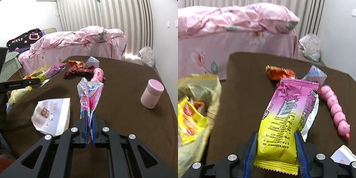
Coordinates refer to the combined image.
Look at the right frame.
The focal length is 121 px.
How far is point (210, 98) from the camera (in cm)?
26.4
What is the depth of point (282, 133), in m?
0.112
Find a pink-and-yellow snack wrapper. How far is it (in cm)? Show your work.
Pixel: (286, 118)
Edge pixels: (262, 118), (302, 129)
Size in pixels = √((302 − 262)² + (129 − 118)²) = 41 px
Physical size ≈ 4.5 cm
Distance from the camera = focal length × physical size / size in pixels = 121 × 4.5 / 41 = 13.3 cm
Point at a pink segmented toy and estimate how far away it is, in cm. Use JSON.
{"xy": [335, 111], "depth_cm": 23.4}
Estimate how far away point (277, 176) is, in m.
0.141
